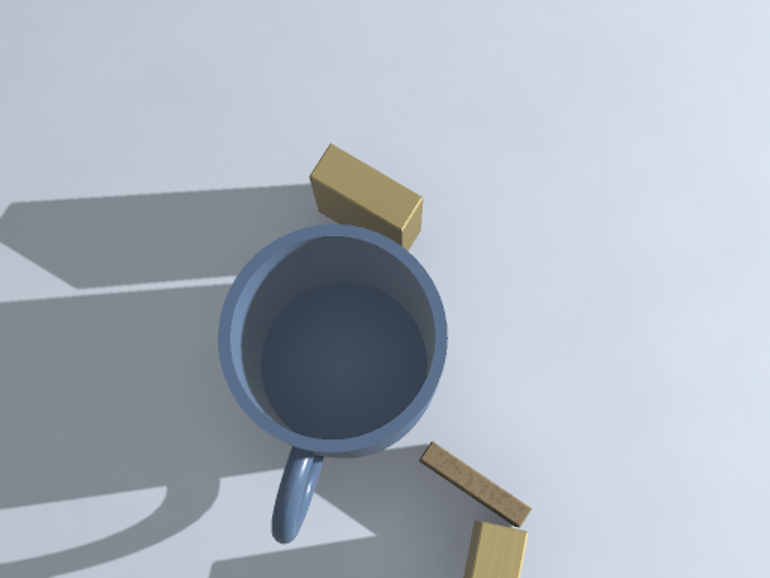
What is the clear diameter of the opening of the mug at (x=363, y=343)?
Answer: 3.2 inches.
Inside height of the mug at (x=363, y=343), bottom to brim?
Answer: 3.9 inches.
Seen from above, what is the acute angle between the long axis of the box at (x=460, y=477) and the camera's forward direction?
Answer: 52°.
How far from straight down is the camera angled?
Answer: 10°.
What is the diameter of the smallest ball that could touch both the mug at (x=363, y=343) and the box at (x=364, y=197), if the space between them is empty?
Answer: 0.5 inches.
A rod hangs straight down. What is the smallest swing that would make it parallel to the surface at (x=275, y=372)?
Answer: 90°.
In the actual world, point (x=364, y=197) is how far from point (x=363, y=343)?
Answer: 3.3 inches.
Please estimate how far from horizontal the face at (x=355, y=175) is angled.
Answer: 0°.
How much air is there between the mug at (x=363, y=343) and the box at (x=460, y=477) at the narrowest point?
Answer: 0.4 inches.
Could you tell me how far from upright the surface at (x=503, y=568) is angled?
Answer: 90°.
